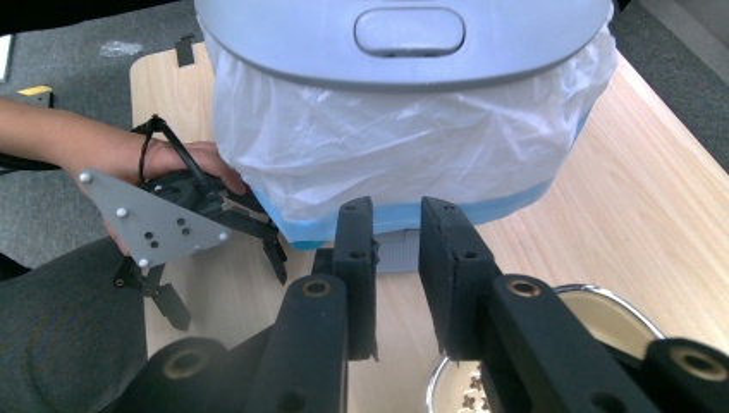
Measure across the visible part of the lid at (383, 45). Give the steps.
Actual size: about 14.0 cm
Opposite edges: (222, 45), (583, 45)
Size in pixels = 583 - 222 = 361 px
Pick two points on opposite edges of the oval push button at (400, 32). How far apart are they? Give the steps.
Actual size: about 4.0 cm
Opposite edges: (355, 32), (463, 32)
Size in pixels = 463 - 355 = 108 px
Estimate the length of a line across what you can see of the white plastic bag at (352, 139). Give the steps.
Actual size: about 16.9 cm
Opposite edges: (217, 142), (577, 135)
Size in pixels = sqrt((577 - 217)^2 + (142 - 135)^2) = 360 px
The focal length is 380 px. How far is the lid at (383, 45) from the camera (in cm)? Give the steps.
Distance = focal length * actual size / size in pixels = 380 * 14.0 / 361 = 14.7 cm
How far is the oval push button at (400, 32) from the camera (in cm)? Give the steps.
Distance = focal length * actual size / size in pixels = 380 * 4.0 / 108 = 14.1 cm
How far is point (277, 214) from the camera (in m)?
0.209
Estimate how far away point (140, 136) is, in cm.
30.1
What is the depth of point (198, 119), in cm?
43.9
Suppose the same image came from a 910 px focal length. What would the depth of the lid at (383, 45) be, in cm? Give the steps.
Distance = focal length * actual size / size in pixels = 910 * 14.0 / 361 = 35.3 cm
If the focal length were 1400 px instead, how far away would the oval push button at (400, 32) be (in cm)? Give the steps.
Distance = focal length * actual size / size in pixels = 1400 * 4.0 / 108 = 51.9 cm
